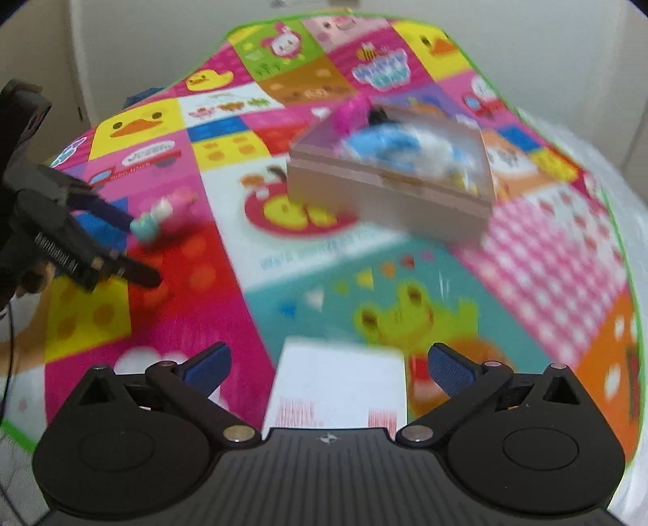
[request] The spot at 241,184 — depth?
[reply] 33.0cm.
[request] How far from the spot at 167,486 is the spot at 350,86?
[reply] 75.5cm.
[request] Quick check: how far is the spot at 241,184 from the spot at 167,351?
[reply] 21.4cm.
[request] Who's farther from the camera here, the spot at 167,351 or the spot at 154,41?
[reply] The spot at 154,41.
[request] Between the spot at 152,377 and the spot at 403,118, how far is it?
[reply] 41.8cm.
